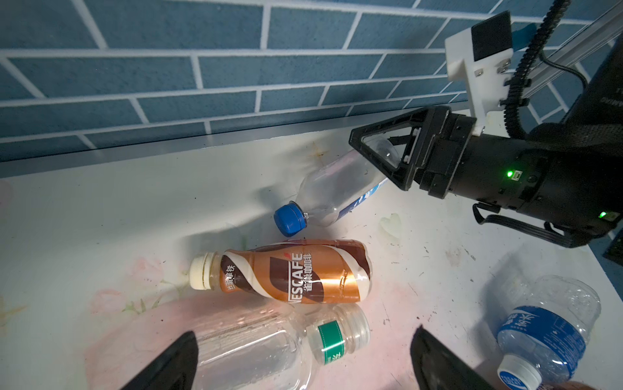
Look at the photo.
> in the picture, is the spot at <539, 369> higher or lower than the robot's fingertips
lower
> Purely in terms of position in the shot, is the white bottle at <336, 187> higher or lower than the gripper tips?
higher
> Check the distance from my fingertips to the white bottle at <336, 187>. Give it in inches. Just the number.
6.3
